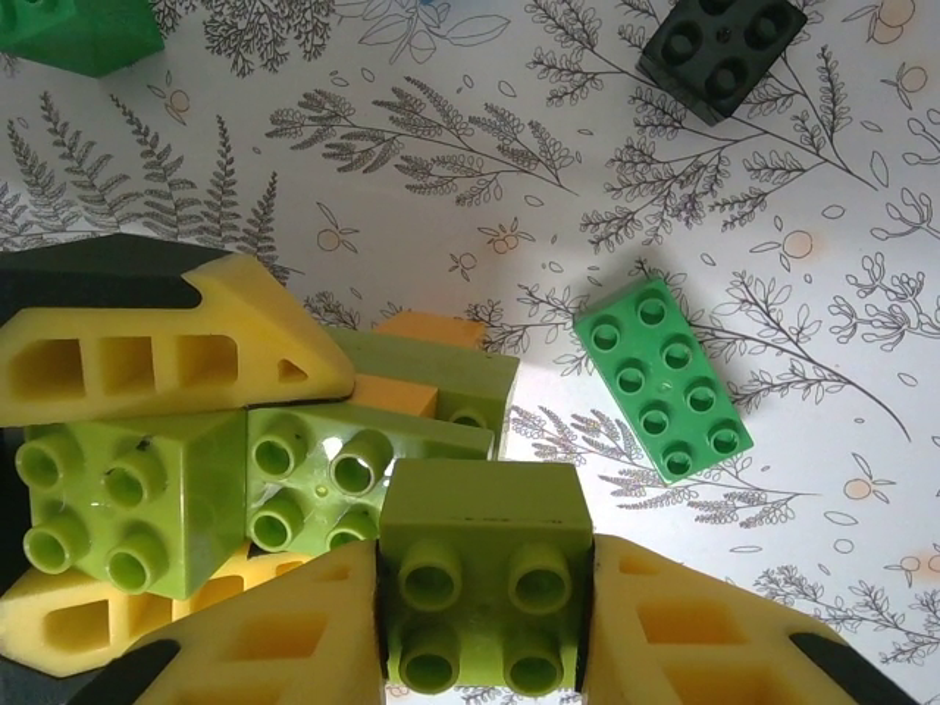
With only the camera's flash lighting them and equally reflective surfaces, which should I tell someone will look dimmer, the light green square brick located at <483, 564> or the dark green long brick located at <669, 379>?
The dark green long brick.

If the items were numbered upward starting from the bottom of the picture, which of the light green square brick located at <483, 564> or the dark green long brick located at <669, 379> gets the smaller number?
The light green square brick.

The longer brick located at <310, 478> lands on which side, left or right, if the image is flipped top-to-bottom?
Left.

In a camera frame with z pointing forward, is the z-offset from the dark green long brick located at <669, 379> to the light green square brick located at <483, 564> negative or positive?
Negative.

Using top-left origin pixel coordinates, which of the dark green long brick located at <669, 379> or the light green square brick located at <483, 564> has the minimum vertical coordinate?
The dark green long brick.

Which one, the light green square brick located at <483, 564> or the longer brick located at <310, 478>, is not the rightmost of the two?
The longer brick.

